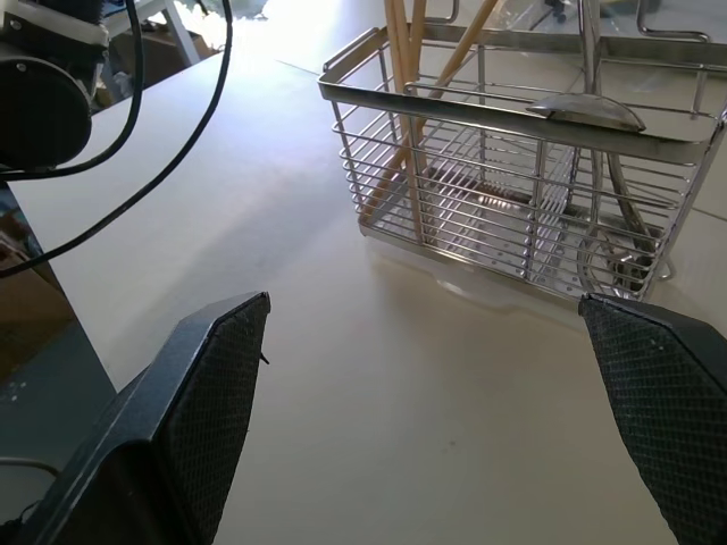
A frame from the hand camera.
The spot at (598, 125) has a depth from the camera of 180 millimetres.
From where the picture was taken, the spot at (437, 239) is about 325 millimetres away.
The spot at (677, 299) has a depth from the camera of 279 millimetres.
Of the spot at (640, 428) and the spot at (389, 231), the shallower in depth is the spot at (640, 428).
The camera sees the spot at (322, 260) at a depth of 369 millimetres.
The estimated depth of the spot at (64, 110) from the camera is 265 millimetres.
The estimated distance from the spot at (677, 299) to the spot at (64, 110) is 395 millimetres.
